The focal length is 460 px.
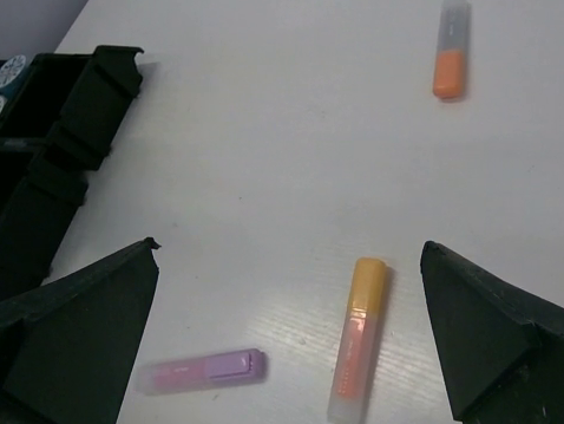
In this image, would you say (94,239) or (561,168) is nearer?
(561,168)

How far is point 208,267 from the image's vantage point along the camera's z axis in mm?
435

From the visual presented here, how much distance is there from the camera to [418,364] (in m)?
0.316

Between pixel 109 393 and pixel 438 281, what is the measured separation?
0.302 ft

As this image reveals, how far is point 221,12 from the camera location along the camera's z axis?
0.612 m

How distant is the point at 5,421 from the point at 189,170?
0.434 meters

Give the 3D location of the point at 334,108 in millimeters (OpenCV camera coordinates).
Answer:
(52, -102, 449)

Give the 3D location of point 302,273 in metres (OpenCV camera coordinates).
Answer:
(0.018, 0.051, 0.387)

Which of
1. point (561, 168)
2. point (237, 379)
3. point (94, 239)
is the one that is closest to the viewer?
point (561, 168)

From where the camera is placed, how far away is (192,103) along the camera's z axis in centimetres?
55.2

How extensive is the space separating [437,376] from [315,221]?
6.22 inches

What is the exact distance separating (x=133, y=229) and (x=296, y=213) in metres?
0.192

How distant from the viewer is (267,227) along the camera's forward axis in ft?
1.392

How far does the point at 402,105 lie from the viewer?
413 mm

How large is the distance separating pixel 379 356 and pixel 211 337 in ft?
0.481

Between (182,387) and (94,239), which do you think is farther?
(94,239)

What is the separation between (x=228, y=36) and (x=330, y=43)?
0.509 ft

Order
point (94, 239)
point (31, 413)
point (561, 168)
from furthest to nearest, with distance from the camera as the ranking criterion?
point (94, 239) → point (561, 168) → point (31, 413)

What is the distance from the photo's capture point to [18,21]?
0.771 metres

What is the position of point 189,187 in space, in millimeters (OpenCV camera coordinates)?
(-97, -26, 492)

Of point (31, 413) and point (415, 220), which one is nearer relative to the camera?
point (31, 413)

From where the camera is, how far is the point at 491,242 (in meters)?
0.327

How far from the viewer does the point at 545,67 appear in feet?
1.197
